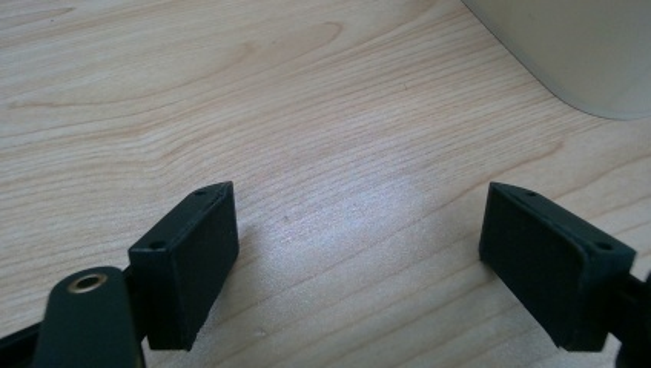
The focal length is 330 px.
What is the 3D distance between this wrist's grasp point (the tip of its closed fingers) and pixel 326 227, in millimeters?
31

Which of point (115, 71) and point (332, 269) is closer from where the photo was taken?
point (332, 269)

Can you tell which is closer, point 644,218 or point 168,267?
point 168,267

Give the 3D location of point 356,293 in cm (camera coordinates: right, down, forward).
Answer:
(1.2, 4.2, 12.9)

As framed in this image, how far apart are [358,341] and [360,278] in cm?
2.3

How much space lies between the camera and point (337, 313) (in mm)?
125

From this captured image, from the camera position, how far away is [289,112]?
0.168m

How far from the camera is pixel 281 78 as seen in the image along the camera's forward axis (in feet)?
0.586

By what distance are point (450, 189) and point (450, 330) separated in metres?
0.059

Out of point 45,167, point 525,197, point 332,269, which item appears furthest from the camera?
point 45,167

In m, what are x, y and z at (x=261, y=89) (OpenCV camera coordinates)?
(-0.034, -0.050, 0.175)

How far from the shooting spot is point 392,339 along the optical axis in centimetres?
12.1

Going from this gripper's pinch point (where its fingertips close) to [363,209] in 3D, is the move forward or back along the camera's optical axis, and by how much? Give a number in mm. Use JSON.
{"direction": "forward", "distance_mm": 31}

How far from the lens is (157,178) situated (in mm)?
152

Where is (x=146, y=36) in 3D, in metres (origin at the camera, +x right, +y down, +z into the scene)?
(-0.106, -0.088, 0.195)

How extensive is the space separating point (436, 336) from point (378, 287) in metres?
0.027

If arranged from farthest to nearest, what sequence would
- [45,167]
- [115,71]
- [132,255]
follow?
[115,71] > [45,167] > [132,255]

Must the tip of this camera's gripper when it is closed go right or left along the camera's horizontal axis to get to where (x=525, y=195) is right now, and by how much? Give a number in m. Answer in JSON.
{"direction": "right", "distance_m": 0.044}

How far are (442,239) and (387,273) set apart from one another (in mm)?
28

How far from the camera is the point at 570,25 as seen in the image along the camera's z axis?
0.152 metres

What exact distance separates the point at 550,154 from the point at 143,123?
199 millimetres

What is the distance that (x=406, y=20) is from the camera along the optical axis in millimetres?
200

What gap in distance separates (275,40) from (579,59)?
15.4 centimetres

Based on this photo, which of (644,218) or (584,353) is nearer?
(584,353)

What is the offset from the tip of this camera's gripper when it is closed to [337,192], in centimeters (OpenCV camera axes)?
(-0.5, -0.4, 3.5)

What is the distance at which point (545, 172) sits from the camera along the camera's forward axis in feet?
0.500

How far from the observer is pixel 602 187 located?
0.486 feet
